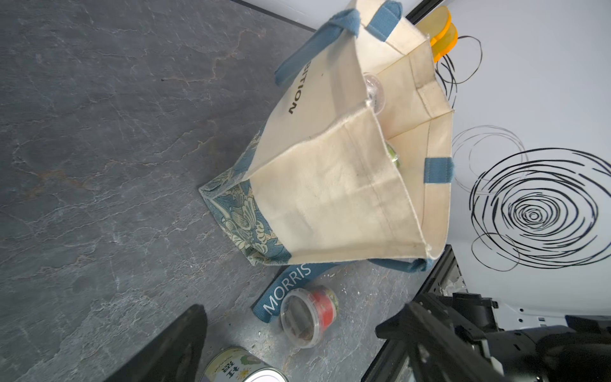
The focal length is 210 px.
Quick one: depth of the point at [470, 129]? 67.3 cm
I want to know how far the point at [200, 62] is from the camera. 33.9 cm
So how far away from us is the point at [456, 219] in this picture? 75.3 cm
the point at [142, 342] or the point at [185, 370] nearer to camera the point at [185, 370]
